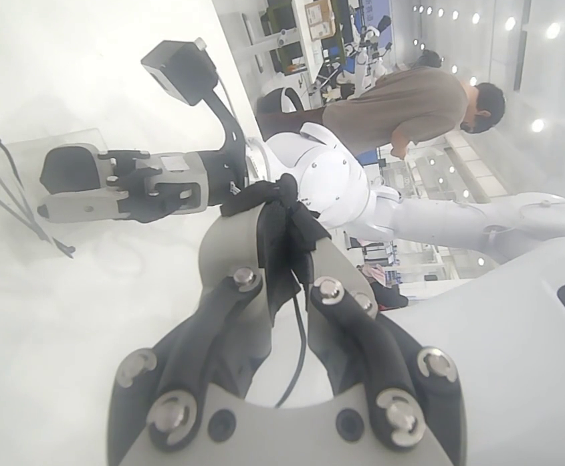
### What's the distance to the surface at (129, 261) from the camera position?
It's about 36.4cm away.

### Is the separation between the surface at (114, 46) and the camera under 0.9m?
Yes

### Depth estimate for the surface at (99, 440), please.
31.1cm from the camera.

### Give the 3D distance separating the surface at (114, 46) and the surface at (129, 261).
Around 27.3cm.

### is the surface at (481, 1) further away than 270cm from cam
Yes

